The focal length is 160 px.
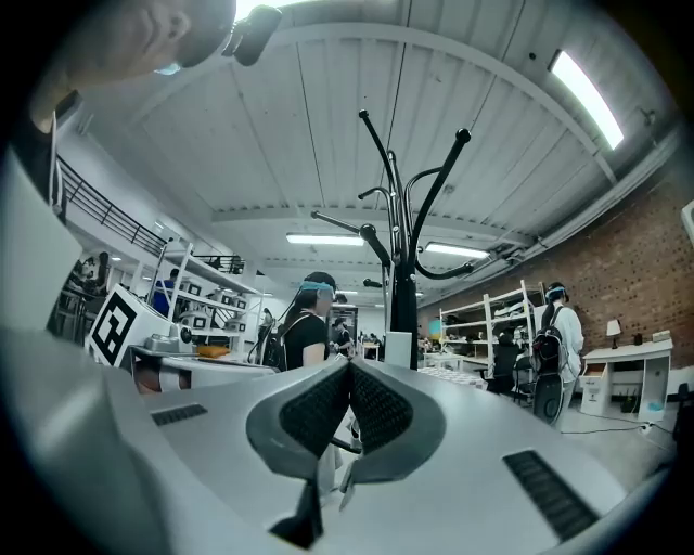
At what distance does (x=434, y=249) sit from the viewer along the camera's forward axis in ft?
7.984

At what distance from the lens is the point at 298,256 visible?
356.1 centimetres

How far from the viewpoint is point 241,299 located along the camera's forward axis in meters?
2.741

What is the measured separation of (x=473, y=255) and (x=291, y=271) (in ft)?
12.603

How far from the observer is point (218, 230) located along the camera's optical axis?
2459 millimetres

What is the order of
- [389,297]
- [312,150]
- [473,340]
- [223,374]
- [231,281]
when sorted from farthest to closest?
[473,340]
[231,281]
[312,150]
[389,297]
[223,374]

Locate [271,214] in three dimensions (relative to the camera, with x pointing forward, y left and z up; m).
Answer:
(2.247, 1.175, 0.952)

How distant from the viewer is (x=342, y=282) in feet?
13.644

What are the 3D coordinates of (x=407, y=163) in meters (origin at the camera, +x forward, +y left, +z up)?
(1.492, -0.614, 1.219)

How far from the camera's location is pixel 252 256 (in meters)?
3.352

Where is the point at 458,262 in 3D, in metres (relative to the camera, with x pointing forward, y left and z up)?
(3.619, -2.682, 0.353)

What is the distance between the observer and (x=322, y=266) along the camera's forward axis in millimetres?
3760

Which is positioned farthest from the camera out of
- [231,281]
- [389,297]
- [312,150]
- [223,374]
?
[231,281]

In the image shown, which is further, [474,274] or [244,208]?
[474,274]

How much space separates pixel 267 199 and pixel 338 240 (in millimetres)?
1212

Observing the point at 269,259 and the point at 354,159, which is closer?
the point at 354,159

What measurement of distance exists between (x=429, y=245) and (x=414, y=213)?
0.547 m

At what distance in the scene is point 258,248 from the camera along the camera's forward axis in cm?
324.2

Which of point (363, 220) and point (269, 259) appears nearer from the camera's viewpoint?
point (363, 220)

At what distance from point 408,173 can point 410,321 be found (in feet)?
6.357

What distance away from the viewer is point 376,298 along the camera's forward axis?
14.302 feet

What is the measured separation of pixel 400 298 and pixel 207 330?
2809 mm

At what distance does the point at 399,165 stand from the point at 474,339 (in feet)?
13.423
